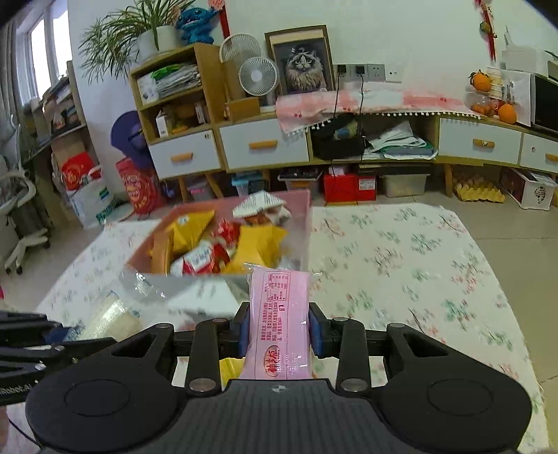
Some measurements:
Estimate depth: the spot at pixel (77, 156). No need to be exact. Use a full sentence.
The spot at pixel (77, 156) sits 121 centimeters from the camera.
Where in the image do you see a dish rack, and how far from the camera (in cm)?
There isn't a dish rack in this view.
Give a pixel on the floral tablecloth, and its distance along the optical axis in cm.
(401, 262), 30 centimeters
At which pixel can you see a pink snack packet, and how far away, in cm?
(281, 314), 13 centimeters
How far does the spot at pixel (312, 120) sit from the spot at pixel (190, 56)? No need to be exact. Use a full sentence.
The distance from the spot at pixel (190, 56) to the spot at pixel (312, 120) is 62 centimeters.
